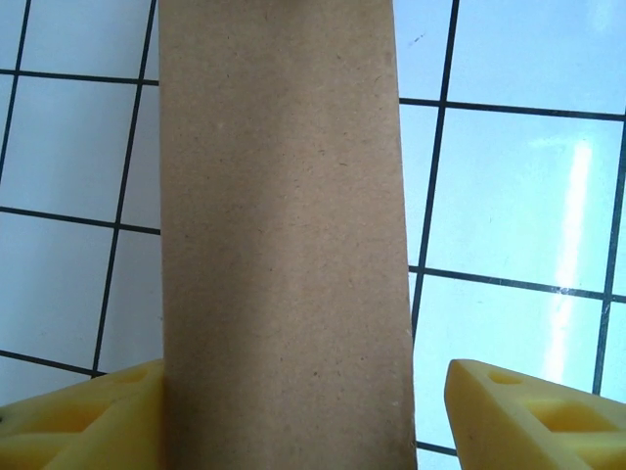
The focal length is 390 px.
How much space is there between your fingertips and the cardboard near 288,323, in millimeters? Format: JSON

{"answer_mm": 24}

